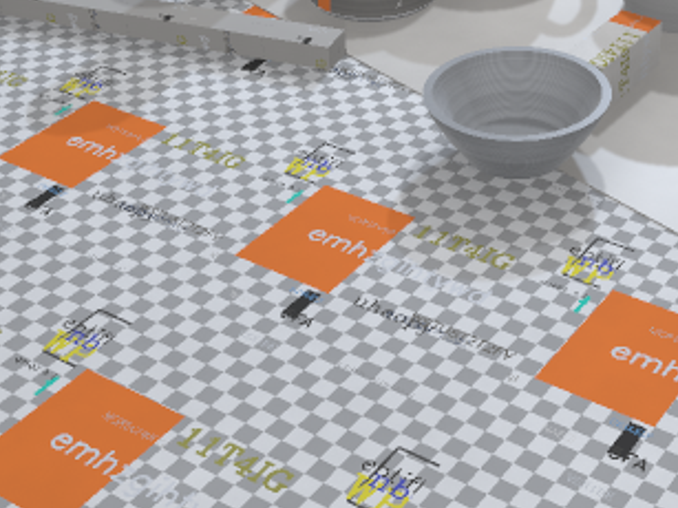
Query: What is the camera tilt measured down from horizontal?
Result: 36 degrees
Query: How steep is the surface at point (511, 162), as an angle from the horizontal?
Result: 57 degrees
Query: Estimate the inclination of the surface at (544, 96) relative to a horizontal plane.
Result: 57 degrees
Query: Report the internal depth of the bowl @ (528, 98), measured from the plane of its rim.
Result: 3cm
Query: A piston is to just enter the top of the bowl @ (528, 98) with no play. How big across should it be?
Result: 9cm
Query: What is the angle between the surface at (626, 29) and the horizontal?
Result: 1 degree
